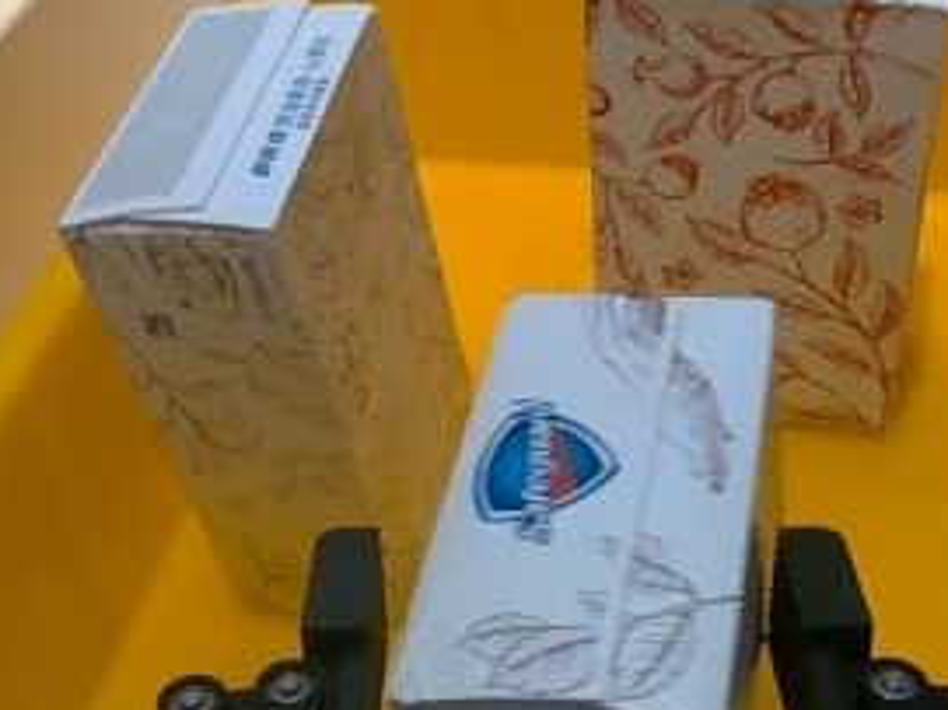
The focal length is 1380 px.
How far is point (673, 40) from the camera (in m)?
0.237
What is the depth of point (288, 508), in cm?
23.9
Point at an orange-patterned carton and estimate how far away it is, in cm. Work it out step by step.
Location: (767, 152)
Edges: (590, 128), (926, 177)
Apparent span = √((926 − 590)² + (177 − 128)²) = 340 px
Physical span ≈ 6.0 cm
Depth = focal length × physical span ÷ apparent span = 1380 × 6.0 ÷ 340 = 24.4 cm
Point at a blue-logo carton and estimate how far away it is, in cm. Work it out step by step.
Location: (599, 540)
Edges: (420, 575), (759, 591)
Apparent span = √((759 − 420)² + (591 − 575)²) = 339 px
Physical span ≈ 3.7 cm
Depth = focal length × physical span ÷ apparent span = 1380 × 3.7 ÷ 339 = 15.1 cm
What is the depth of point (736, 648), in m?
0.145
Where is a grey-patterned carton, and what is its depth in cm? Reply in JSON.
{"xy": [267, 292], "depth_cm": 20.2}
